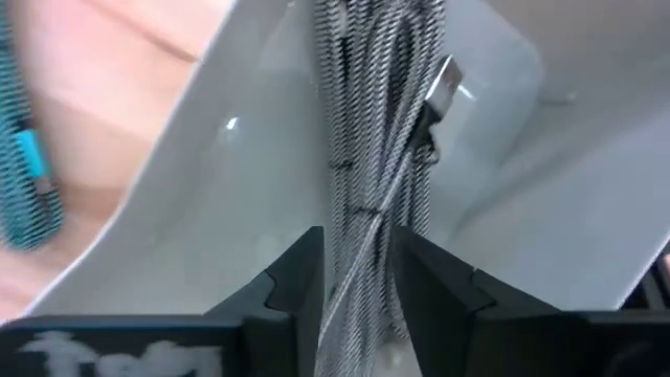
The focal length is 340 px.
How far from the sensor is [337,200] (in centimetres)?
14.2

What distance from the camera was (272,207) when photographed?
6.51 inches

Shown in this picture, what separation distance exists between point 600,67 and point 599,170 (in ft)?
0.159

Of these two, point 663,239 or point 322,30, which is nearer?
point 663,239

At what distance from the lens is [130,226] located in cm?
15.9

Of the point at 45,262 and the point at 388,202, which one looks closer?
the point at 388,202

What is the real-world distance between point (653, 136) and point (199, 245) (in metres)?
0.185

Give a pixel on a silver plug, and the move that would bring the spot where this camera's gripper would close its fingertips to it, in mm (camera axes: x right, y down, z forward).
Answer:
(445, 81), offset (35, -61, 27)

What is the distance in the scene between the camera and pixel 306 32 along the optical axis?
5.93 inches

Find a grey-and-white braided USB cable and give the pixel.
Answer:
(378, 115)

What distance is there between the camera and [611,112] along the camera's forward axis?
130 millimetres

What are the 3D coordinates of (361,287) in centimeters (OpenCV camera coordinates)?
(1.2, 4.0, 13.8)

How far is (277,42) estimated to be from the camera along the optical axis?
148 mm

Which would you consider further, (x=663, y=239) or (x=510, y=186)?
(x=510, y=186)

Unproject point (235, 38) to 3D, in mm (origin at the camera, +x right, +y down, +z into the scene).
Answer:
(-42, -65, 148)

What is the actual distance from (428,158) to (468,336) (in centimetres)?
8.3

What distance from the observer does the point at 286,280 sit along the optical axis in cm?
7.1

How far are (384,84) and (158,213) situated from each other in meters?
0.118

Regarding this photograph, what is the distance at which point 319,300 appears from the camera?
0.089 metres

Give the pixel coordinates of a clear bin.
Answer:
(209,179)
